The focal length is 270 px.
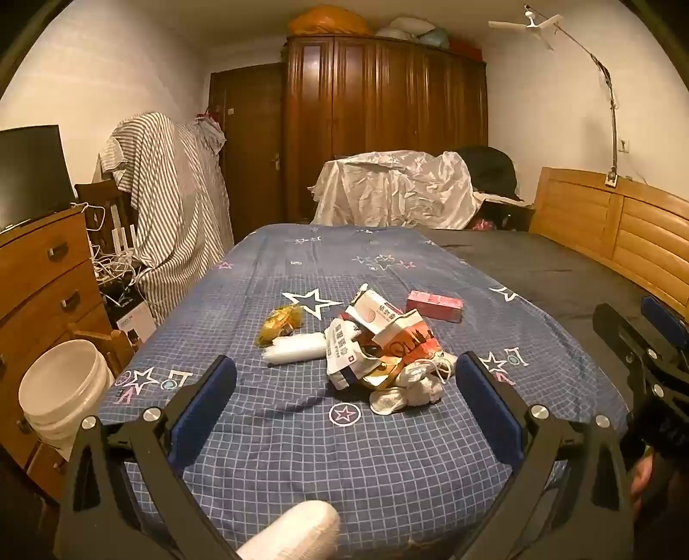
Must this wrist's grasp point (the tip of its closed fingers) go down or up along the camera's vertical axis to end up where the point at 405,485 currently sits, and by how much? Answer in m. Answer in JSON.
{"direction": "down", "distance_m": 0.183}

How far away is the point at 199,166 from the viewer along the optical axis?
157.9 cm

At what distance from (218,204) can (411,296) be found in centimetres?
190.8

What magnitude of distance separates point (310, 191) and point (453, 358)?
196.0cm

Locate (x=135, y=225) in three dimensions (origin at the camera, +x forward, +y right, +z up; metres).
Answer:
(1.109, -1.205, 0.345)

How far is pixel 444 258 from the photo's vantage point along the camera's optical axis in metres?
0.96

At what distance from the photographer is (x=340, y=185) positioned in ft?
5.21

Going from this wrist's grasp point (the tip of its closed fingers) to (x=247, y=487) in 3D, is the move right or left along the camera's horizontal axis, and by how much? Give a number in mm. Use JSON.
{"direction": "left", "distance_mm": 108}

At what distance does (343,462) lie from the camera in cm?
25.4

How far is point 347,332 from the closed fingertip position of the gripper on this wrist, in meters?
0.26

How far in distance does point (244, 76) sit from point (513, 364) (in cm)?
314.5

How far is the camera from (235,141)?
2.25 meters

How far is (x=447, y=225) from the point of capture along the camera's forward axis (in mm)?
1636

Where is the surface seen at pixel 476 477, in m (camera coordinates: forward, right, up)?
(0.218, 0.148, -0.222)

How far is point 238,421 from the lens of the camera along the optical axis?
281 mm

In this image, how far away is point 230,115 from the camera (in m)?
2.14

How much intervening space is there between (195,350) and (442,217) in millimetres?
1647

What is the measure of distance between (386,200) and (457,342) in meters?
1.38

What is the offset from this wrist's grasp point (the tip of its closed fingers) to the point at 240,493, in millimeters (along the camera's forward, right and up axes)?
(68, -114, -186)

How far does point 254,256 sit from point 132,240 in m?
0.77

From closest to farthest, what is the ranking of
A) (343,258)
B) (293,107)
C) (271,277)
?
(271,277)
(343,258)
(293,107)

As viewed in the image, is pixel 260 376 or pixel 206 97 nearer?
pixel 260 376

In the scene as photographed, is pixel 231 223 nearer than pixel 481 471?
No

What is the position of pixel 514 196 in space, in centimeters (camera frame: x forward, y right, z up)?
(160.8, 124.2, 66.7)

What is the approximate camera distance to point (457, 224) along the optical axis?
1.60 metres

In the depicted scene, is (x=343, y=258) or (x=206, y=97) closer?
(x=343, y=258)

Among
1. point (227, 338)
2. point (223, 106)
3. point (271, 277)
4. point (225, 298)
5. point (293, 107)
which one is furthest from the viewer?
point (223, 106)
